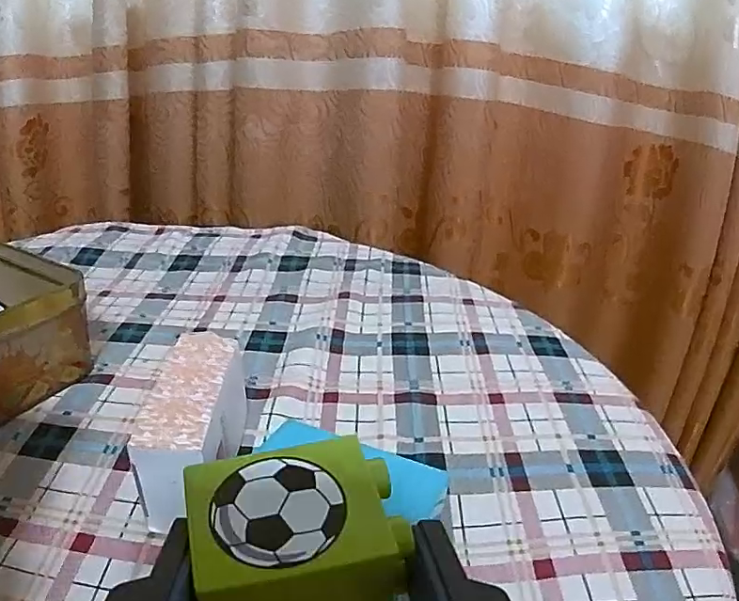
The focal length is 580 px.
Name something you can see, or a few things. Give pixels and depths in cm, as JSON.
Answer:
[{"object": "blue block", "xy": [416, 485], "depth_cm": 17.7}, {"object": "table", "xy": [533, 396], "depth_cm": 27.7}, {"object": "green block", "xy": [298, 546], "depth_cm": 9.7}]

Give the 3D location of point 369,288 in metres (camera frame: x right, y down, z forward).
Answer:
(0.000, -0.008, 0.386)

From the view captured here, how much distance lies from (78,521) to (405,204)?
505 mm

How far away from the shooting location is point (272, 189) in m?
0.627

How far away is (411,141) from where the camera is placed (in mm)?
610

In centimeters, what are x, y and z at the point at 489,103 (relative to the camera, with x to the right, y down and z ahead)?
(13.3, -21.7, 60.0)

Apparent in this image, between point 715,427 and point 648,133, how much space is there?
0.417m

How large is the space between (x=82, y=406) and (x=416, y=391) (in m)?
0.163

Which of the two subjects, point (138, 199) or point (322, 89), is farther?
point (138, 199)

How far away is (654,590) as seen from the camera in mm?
165

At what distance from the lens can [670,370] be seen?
690 mm

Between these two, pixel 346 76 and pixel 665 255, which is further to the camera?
pixel 665 255

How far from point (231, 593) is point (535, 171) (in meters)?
0.668

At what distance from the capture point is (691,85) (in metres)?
0.608

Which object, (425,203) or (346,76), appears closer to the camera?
(346,76)

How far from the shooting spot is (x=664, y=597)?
161 millimetres

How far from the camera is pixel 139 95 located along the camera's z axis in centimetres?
61.3

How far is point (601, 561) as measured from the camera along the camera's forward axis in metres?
0.179
